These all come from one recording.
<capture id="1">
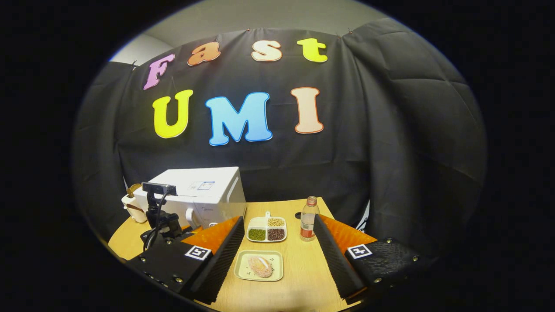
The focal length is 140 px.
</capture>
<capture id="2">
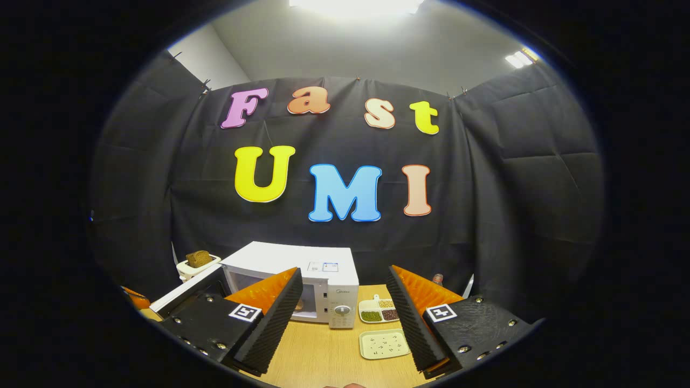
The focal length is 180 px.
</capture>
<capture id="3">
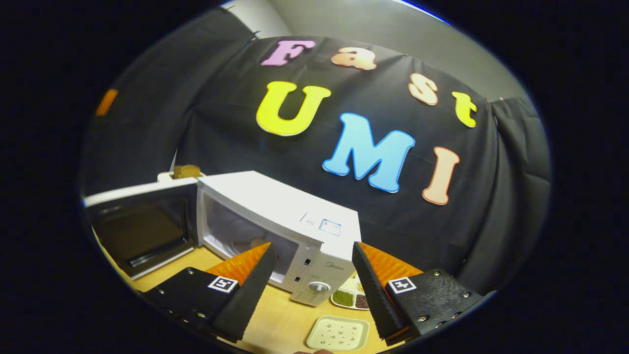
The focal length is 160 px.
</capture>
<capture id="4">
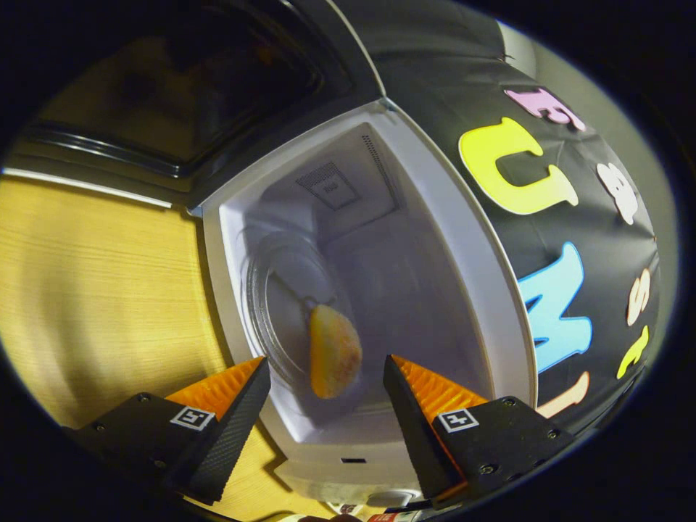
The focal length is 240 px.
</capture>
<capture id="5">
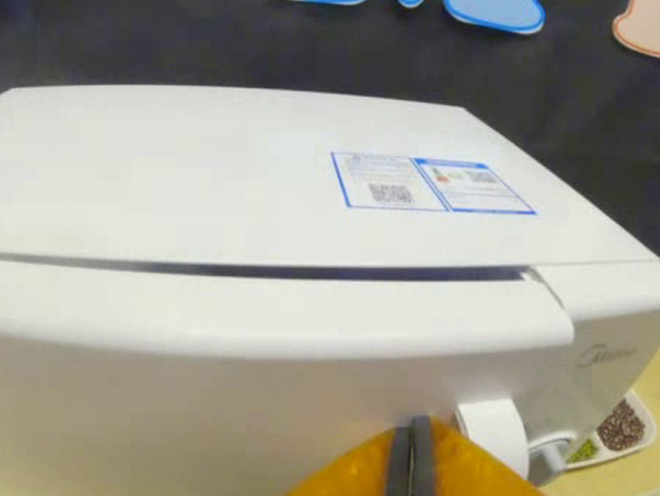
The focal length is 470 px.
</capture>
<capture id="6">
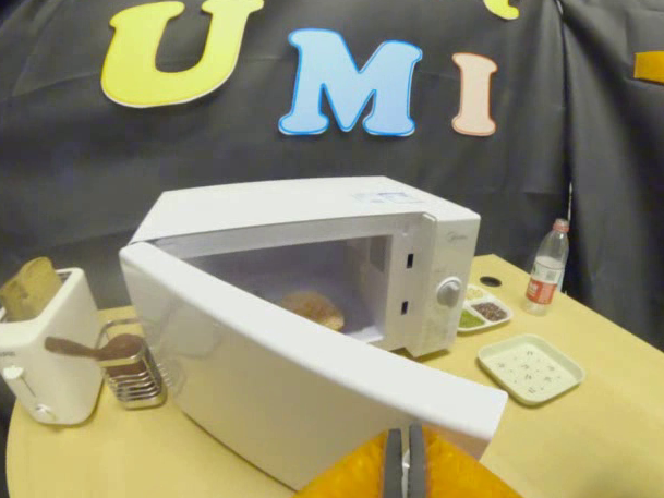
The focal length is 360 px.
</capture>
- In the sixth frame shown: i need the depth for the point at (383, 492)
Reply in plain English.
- The point at (383, 492) lies at roughly 7.9 cm from the camera.
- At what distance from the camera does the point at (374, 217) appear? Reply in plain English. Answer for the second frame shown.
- The depth of the point at (374, 217) is 80.8 cm.
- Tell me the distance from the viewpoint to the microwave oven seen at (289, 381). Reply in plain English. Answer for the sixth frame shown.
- The distance from the camera to the microwave oven seen at (289, 381) comes out to 16.8 cm.
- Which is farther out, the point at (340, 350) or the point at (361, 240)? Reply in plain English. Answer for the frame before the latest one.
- When the point at (340, 350) and the point at (361, 240) are compared by camera distance, the farther is the point at (361, 240).
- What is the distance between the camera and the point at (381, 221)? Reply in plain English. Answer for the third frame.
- Seen from the camera, the point at (381, 221) lies at a depth of 61.4 cm.
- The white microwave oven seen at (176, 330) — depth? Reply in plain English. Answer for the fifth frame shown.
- Relative to the camera, the white microwave oven seen at (176, 330) sits at a depth of 10.9 cm.
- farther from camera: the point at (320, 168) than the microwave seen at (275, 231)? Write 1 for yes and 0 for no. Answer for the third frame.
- 1
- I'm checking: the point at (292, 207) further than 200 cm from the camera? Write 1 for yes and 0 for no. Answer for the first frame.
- 0
